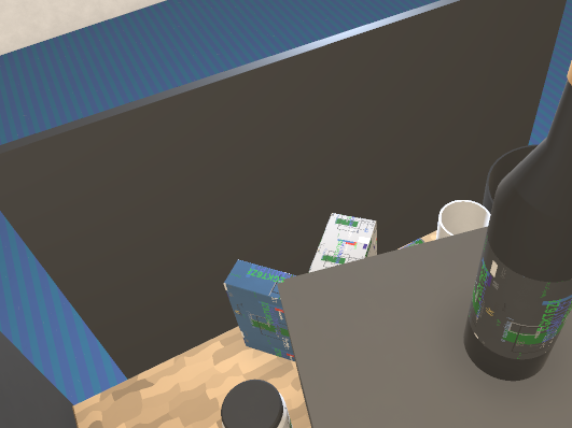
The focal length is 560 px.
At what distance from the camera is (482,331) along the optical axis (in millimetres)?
441

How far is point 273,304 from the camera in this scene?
0.683 metres

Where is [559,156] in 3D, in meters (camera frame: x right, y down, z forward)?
(0.158, -0.033, 0.308)

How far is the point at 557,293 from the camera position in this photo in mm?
364

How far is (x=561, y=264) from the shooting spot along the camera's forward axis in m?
0.340

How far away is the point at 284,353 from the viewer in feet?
2.540

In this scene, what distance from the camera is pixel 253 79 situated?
0.961m

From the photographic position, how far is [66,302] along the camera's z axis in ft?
6.353

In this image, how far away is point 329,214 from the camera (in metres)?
1.288

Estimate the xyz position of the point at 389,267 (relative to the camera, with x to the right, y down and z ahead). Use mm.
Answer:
(105, 54, 562)

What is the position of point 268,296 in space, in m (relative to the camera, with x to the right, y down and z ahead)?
(-0.019, 0.098, 0.673)

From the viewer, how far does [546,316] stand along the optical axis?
38.7cm
